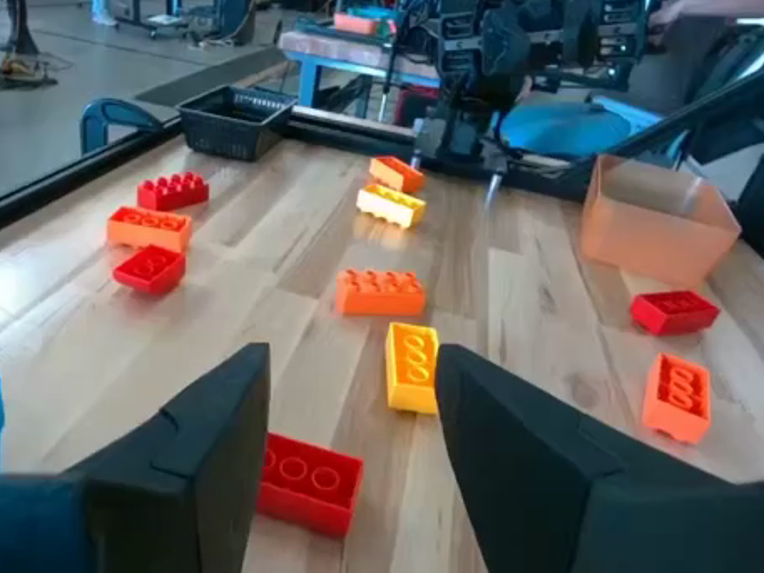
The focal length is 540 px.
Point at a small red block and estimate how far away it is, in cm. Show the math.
Pixel: (151, 271)
Edge pixels: (126, 261), (179, 278)
Apparent span = sqrt((179 - 126)^2 + (278 - 261)^2) = 56 px
True span ≈ 3.9 cm
Distance = focal length * true span / apparent span = 540 * 3.9 / 56 = 37.6 cm
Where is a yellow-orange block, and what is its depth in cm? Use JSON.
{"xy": [412, 339], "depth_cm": 36.2}
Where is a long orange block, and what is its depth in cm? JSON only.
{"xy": [679, 380], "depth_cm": 36.4}
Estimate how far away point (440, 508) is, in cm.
27.7
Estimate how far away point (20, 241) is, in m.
0.442
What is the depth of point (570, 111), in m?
0.698
